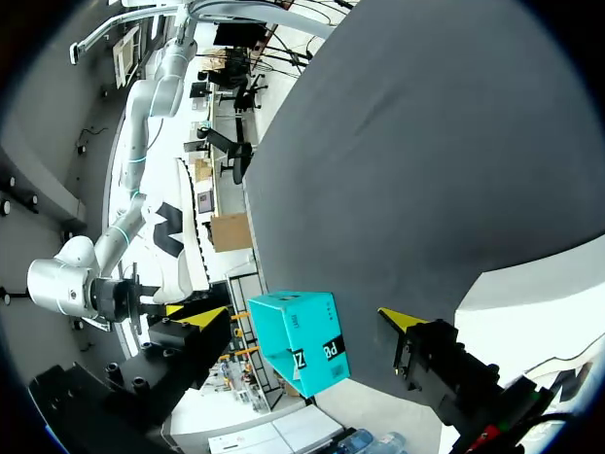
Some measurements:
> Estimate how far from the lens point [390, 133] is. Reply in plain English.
From where the picture was taken, point [390, 133] is about 33.3 centimeters away.
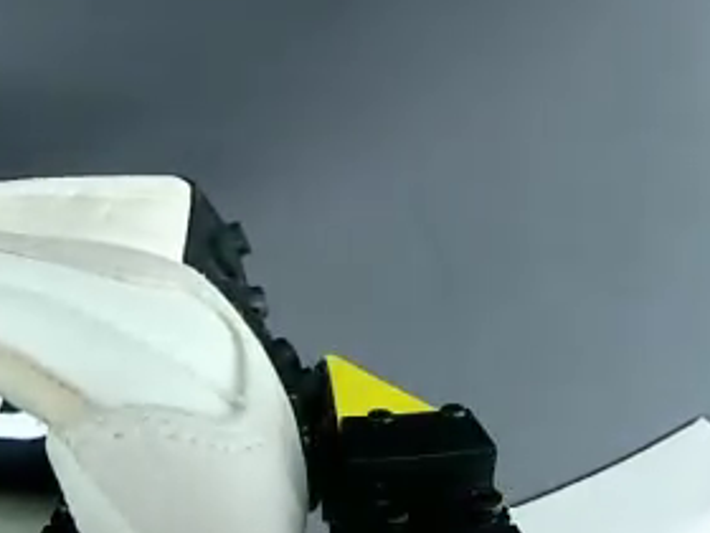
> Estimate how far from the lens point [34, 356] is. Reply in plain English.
From where the picture was taken, point [34, 356] is about 6.5 centimeters away.
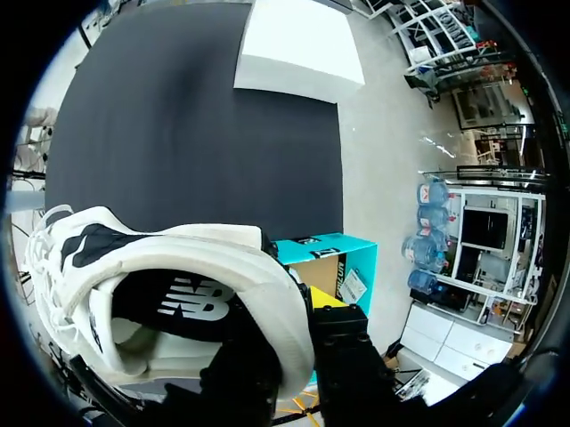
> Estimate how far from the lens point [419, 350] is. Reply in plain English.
From where the picture was taken, point [419, 350] is about 193.7 centimeters away.
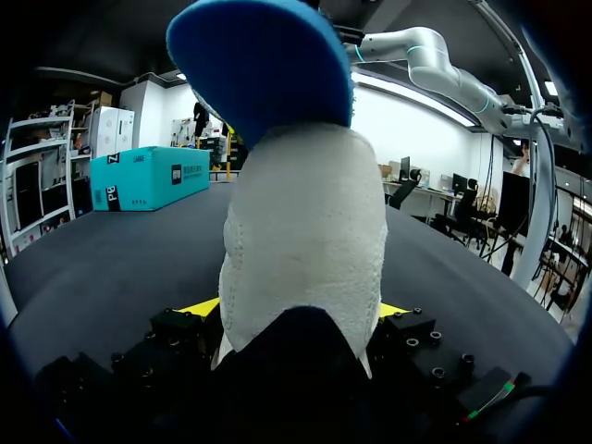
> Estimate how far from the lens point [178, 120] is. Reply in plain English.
From where the picture was taken, point [178, 120] is about 275.8 centimeters away.
